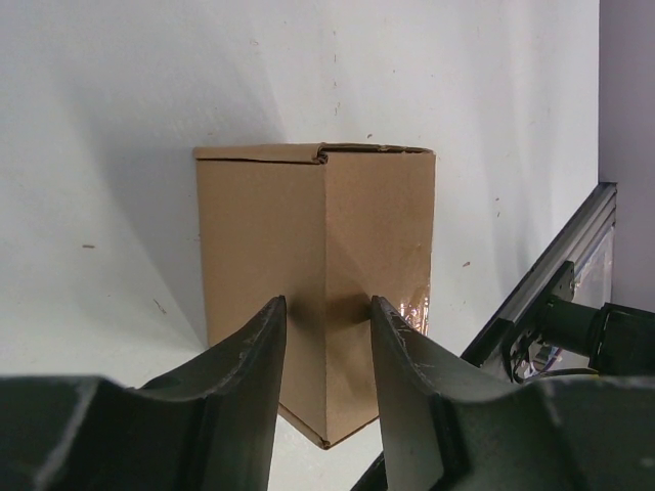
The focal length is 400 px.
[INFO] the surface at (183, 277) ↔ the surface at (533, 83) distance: 41.3 cm.
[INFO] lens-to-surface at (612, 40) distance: 56.3 cm.
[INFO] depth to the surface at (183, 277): 20.7 cm.
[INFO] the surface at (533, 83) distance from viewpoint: 42.5 cm.
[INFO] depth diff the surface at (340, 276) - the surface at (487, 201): -26.0 cm.
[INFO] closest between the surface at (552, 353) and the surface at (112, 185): The surface at (112, 185).
